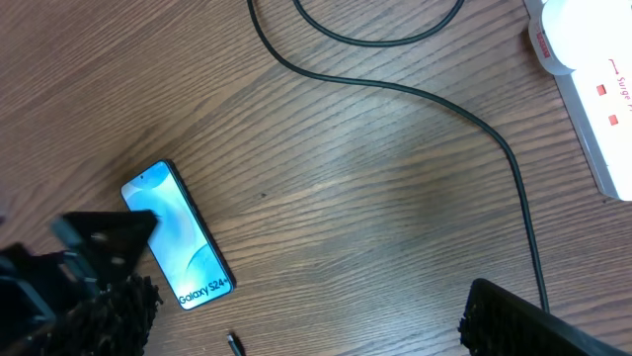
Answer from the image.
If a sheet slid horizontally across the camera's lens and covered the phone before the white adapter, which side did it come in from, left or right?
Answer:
Left.
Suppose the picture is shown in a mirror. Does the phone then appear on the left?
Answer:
No.
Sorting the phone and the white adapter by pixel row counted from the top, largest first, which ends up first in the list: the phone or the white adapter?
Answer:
The phone.
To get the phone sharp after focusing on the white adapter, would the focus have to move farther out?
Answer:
Yes.
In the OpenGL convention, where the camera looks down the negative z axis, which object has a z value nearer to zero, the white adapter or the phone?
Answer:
The white adapter.
